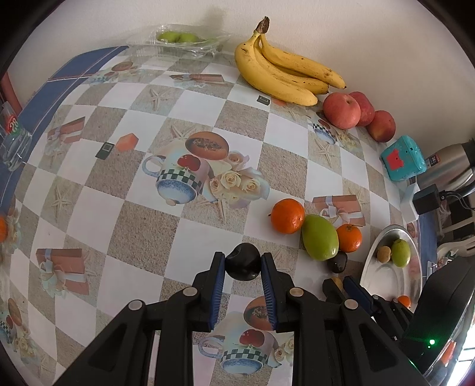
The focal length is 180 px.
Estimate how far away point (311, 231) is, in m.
0.18
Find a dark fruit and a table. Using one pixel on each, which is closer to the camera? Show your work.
Dark fruit: at (242, 261), depth: about 11.6 cm
Table: at (119, 208), depth: about 16.1 cm
Depths: 11.6 < 16.1
Closer: dark fruit
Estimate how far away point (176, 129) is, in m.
0.20
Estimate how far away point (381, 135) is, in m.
0.29
